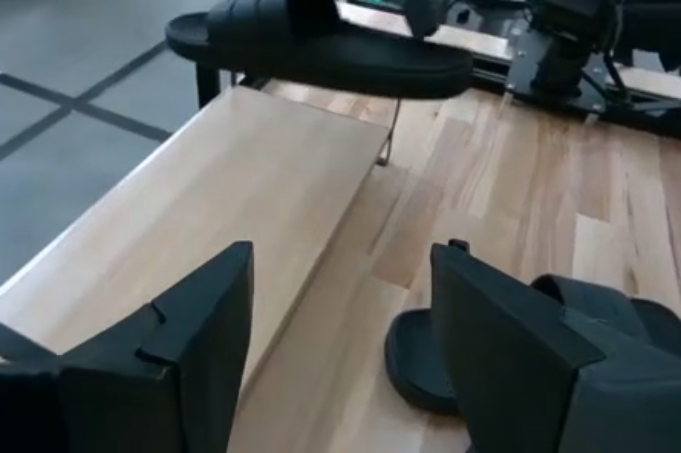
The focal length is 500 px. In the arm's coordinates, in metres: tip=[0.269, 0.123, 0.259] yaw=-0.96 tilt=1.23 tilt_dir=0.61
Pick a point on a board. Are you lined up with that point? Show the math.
Board: at (227, 193)
Spot straight below the gripper: below the image
Error right in the image ~ -0.080 m
Error up in the image ~ 0.281 m
Image right, in the arm's axes = (cos(yaw), sin(yaw)) = (cos(-0.96), sin(-0.96)) = (0.574, -0.819)
Image up, in the arm's axes = (-sin(yaw), cos(yaw)) = (0.819, 0.574)
Move = error right * image right + error up * image up = -0.080 * (0.574, -0.819) + 0.281 * (0.819, 0.574) = (0.184, 0.227) m
Target = tip + move = (0.269, 0.123) + (0.184, 0.227) = (0.453, 0.350) m
Length of the move = sqrt(0.184**2 + 0.227**2) = 0.292 m
Lined up (within 0.02 m)? 0.292 >= 0.02, so no
